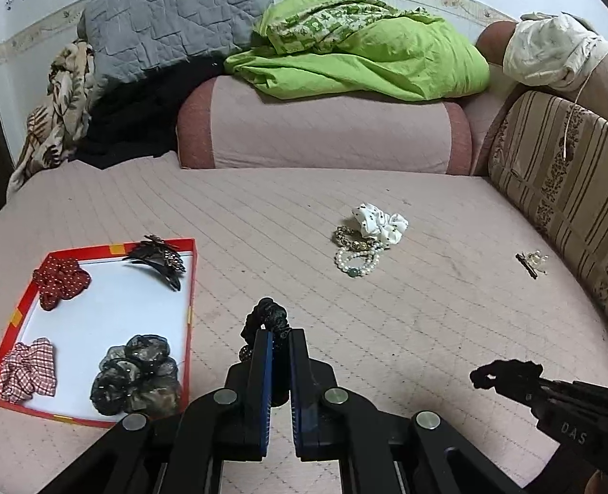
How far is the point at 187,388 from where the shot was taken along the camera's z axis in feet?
0.83

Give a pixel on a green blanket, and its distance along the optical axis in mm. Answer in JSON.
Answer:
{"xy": [369, 56], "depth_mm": 617}

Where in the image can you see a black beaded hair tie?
(267,321)

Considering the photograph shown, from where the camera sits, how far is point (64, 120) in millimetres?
578

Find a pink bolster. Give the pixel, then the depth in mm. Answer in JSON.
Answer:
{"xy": [321, 130], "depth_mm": 668}

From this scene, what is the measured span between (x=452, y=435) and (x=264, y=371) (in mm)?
61

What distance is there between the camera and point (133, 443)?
5.3 cm

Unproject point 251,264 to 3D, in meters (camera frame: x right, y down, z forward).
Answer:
(-0.075, 0.025, 0.412)

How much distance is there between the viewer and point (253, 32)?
62.7 cm

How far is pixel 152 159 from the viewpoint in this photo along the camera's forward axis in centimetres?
66.6

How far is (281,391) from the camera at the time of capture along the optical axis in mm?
108

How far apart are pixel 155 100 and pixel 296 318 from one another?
665mm

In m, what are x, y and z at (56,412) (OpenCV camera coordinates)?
(-0.258, 0.172, 0.190)

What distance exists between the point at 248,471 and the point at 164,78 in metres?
0.84

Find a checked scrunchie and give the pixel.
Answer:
[28,367]

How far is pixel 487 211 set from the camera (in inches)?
23.35

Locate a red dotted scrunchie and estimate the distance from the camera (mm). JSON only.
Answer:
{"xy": [61, 280], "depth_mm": 299}

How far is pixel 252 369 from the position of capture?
0.293ft

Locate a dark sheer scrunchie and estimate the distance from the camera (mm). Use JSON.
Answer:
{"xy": [137, 372], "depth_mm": 210}

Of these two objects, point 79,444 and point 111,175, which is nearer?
point 79,444

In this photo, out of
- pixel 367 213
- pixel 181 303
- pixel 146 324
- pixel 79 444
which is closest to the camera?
pixel 79 444

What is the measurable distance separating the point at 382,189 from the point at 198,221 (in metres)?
0.38
